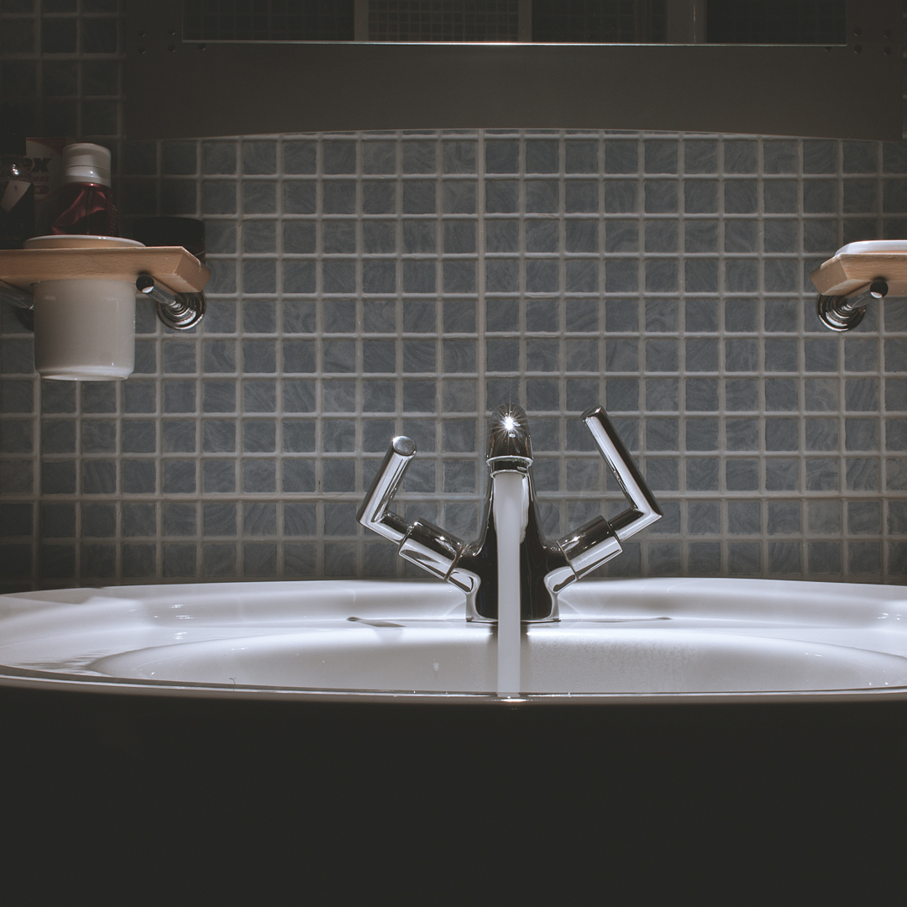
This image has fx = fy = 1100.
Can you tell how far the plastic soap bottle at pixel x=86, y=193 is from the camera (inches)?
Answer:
28.9
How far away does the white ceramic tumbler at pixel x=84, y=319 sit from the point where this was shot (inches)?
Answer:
28.3
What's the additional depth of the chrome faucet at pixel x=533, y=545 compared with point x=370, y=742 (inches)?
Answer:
9.6
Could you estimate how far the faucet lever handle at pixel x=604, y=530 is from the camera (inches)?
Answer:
28.5
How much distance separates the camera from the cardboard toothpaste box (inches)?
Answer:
30.3
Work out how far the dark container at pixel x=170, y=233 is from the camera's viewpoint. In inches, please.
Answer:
29.9
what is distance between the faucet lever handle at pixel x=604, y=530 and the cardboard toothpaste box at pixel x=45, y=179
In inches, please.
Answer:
17.9
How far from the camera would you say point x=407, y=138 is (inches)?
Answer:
30.9
